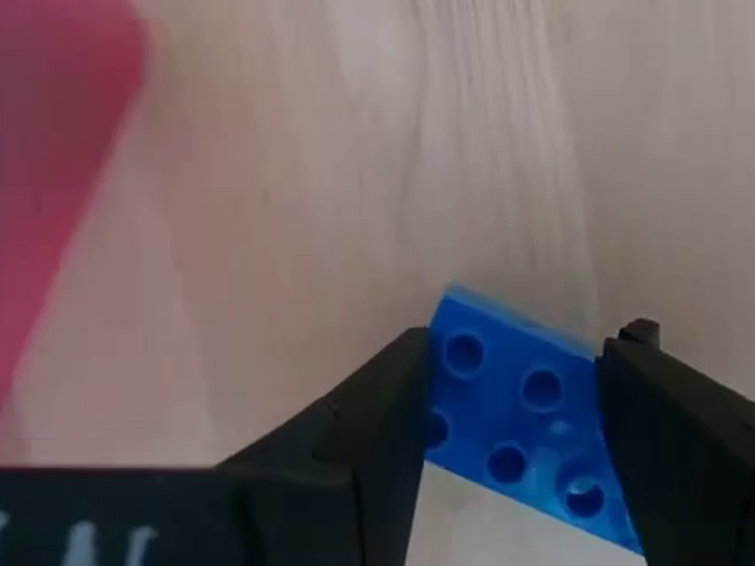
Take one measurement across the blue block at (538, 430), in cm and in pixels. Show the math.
True size: about 3.1 cm
Endpoints: (510, 496), (577, 344)
Size in pixels = sqrt((577 - 510)^2 + (496 - 344)^2) = 166 px
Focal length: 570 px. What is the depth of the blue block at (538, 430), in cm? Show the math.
Distance = focal length * true size / size in pixels = 570 * 3.1 / 166 = 10.6 cm
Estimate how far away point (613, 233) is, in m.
0.12
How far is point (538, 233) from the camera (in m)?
0.12
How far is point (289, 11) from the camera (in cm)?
11.4
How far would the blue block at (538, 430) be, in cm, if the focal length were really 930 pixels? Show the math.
Distance = focal length * true size / size in pixels = 930 * 3.1 / 166 = 17.4 cm
